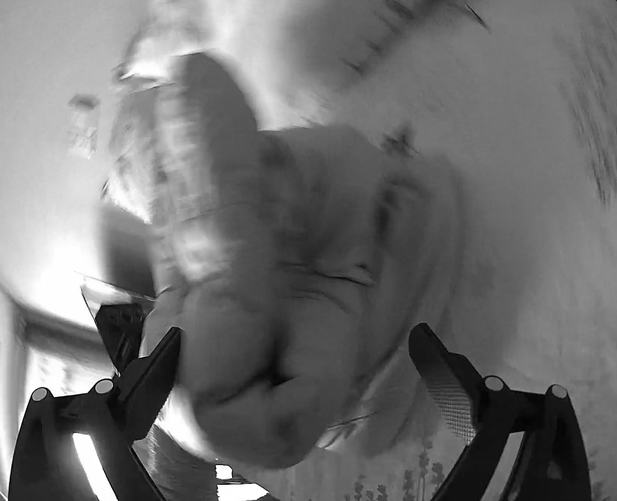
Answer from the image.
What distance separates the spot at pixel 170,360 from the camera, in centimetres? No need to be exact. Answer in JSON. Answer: {"result_cm": 9}
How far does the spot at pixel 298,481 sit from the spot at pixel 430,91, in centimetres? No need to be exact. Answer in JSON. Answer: {"result_cm": 34}
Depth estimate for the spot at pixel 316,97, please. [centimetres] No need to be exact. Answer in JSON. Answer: {"result_cm": 31}
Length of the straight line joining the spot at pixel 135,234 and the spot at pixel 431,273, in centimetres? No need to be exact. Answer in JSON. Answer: {"result_cm": 100}
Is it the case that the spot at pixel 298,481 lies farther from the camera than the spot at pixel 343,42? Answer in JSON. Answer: {"result": false}
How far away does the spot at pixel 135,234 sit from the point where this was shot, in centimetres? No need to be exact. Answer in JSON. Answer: {"result_cm": 85}
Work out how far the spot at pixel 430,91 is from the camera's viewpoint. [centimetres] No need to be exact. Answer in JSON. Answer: {"result_cm": 17}
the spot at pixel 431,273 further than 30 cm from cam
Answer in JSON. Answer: {"result": false}
